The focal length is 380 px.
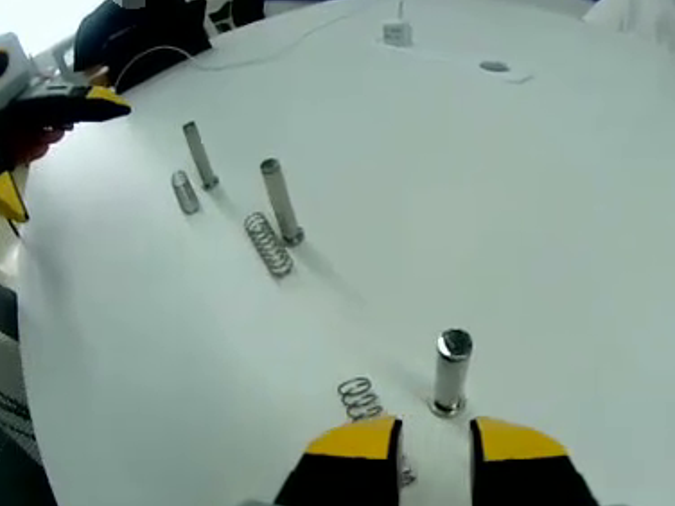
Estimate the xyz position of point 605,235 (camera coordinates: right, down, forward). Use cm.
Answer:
(17.5, -1.1, 20.4)

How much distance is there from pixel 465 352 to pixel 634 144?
320 millimetres

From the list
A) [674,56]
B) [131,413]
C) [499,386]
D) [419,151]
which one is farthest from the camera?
[674,56]

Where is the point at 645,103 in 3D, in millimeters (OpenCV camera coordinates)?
(377, -196, 333)

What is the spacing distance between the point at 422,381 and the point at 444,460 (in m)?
0.040

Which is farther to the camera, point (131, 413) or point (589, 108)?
point (589, 108)

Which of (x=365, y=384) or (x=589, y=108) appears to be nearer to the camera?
(x=365, y=384)

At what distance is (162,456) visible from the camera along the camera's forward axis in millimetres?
160

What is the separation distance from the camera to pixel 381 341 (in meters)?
0.186

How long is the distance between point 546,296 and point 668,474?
0.120 metres

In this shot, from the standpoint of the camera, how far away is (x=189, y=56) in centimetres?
63.5

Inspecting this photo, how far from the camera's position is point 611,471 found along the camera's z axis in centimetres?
11.3

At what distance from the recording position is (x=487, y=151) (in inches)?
11.22

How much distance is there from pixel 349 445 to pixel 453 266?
5.64 inches

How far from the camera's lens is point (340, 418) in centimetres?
16.2

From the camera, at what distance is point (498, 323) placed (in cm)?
17.9

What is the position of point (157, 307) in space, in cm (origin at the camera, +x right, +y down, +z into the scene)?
(-12.1, 3.5, 22.8)

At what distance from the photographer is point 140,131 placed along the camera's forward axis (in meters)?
0.442

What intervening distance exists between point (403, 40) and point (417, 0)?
468mm

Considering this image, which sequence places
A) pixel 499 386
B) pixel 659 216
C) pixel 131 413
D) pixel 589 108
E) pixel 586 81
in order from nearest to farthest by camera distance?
pixel 499 386
pixel 131 413
pixel 659 216
pixel 589 108
pixel 586 81

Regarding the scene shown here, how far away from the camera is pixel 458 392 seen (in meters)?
0.136

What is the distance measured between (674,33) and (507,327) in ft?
4.001

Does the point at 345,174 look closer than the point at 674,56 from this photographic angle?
Yes
